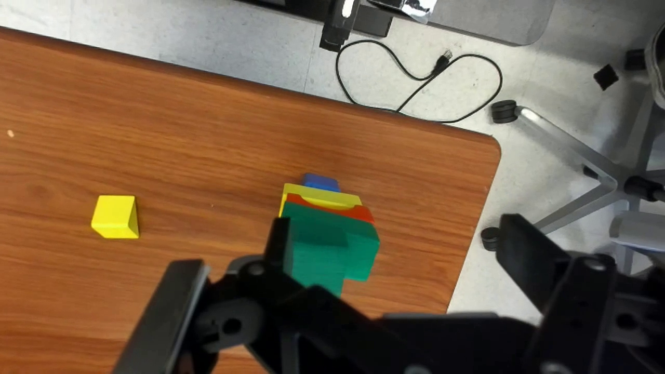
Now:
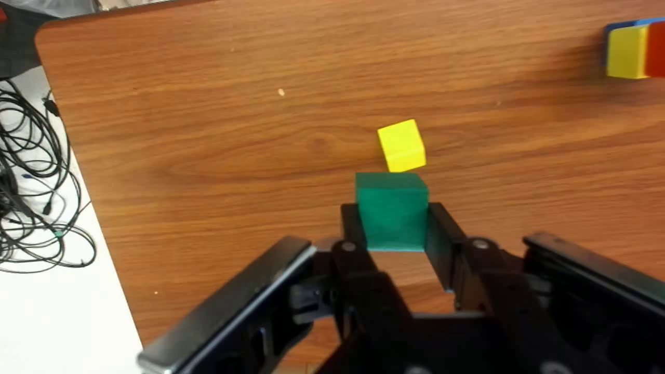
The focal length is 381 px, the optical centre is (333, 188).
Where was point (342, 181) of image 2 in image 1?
[56, 230]
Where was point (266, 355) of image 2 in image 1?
on the gripper
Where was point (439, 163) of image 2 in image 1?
[152, 240]
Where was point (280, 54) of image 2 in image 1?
[17, 100]
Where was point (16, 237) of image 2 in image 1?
out of view
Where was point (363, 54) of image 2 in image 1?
[99, 128]
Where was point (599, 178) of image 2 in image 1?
hidden
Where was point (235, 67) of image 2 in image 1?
out of view
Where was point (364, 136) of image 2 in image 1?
[86, 198]
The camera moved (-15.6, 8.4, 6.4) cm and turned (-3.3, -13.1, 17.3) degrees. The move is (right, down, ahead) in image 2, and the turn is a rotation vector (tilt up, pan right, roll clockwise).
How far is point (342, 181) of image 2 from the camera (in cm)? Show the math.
In image 1: (56, 230)
Lens distortion: small
With the camera's turn undone = (56, 230) rotated by (3.3, 13.1, -17.3) degrees = (190, 263)
Parallax in x = 190 − 342 = -152 px
Pixels from centre = 190 − 333 = -143 px
Depth = (focal length × move right − pixels from centre × move ahead) / parallax = (381 × (-15.6) − (-143) × 6.4) / (-152) = (-5943.6 − (-915.2)) / (-152) = -5028.4 / (-152) = 33.1 cm
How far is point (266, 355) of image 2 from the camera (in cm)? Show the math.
In image 1: it moves with the camera, so can't triangulate
Depth by eye ≈ 9.9 cm
